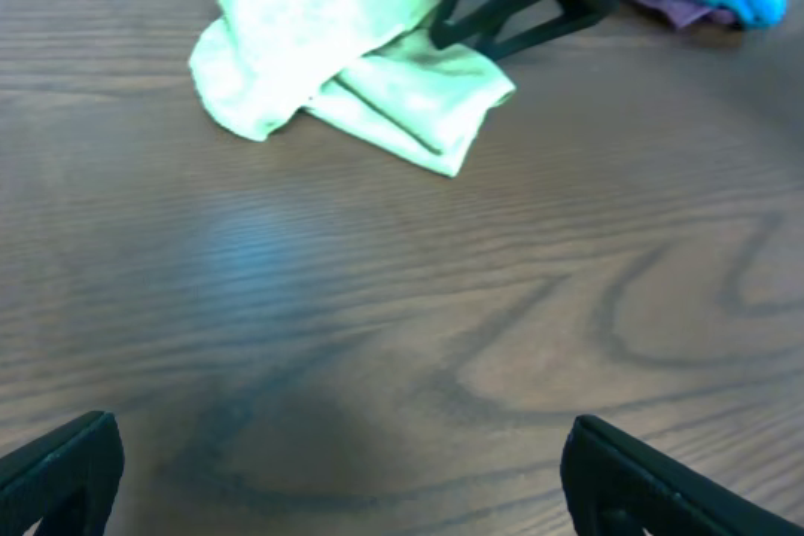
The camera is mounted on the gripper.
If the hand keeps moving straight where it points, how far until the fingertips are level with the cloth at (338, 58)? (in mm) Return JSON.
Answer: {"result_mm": 250}
